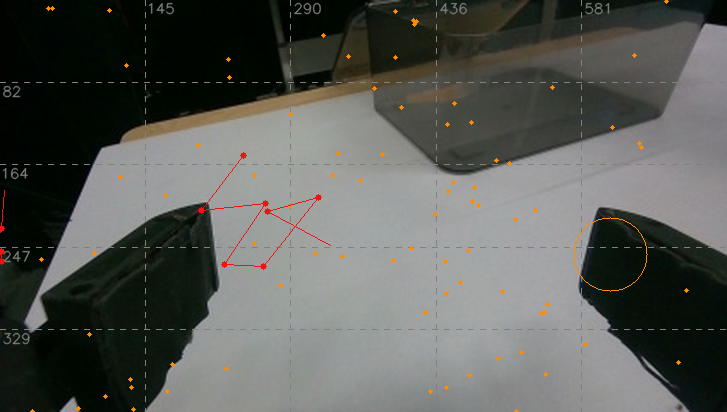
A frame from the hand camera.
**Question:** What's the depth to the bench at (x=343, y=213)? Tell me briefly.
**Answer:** Close to 10.1 inches.

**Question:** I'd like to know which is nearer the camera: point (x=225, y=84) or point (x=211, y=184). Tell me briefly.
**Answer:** Should be point (x=211, y=184).

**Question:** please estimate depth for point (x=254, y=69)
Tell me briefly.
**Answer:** Estimated at 63.4 inches.

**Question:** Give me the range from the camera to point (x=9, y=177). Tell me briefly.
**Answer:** 42.5 inches, roughly.

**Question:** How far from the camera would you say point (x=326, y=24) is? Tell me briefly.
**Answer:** About 65.9 inches.

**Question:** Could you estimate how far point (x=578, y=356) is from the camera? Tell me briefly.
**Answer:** Roughly 6.4 inches.

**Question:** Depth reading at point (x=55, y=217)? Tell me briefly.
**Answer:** About 44.5 inches from the camera.

